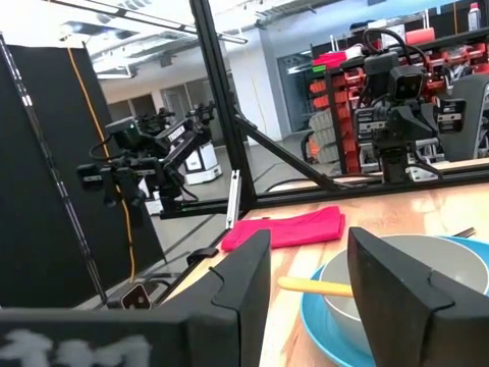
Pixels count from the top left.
### From this vantage point, how far off is the bowl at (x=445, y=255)?
36.9 cm

### Up or down relative to the camera picture to get the arm pointing at the bowl?
Down

### Which way should the end effector shift to line up with the bowl, left or right?
Right

